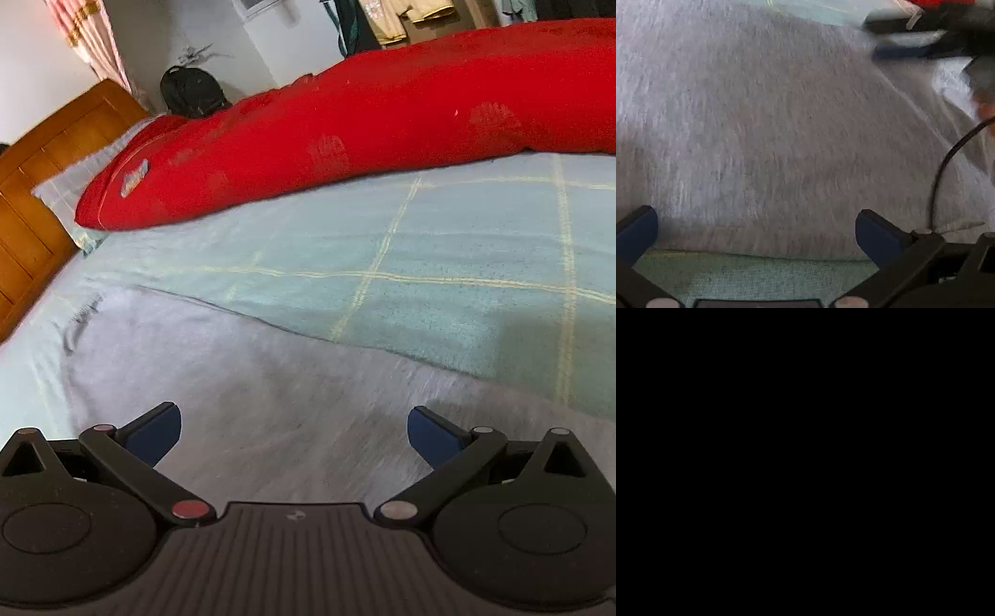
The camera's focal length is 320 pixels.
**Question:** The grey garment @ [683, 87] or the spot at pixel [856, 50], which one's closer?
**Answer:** the grey garment @ [683, 87]

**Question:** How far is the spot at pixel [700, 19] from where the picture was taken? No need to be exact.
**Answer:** approximately 24 cm

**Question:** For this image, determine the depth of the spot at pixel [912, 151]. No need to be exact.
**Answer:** approximately 24 cm

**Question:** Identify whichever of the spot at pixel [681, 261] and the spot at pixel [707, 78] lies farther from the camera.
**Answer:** the spot at pixel [707, 78]

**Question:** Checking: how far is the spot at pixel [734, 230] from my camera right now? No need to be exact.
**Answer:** approximately 15 cm

